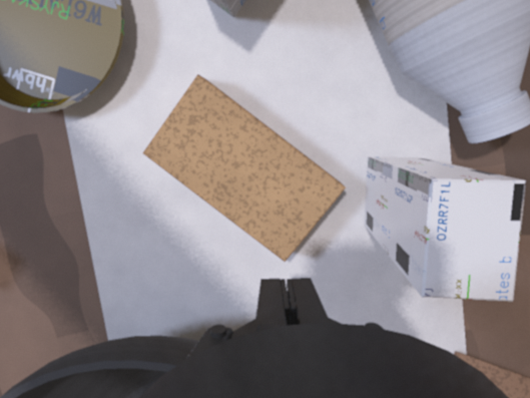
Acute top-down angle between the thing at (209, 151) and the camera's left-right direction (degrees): 37
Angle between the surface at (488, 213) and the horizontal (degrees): 0
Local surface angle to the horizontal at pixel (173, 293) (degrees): 0
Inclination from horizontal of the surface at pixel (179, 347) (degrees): 81
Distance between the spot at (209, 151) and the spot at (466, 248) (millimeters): 134
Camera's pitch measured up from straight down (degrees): 10
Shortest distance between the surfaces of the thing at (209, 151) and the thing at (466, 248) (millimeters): 14
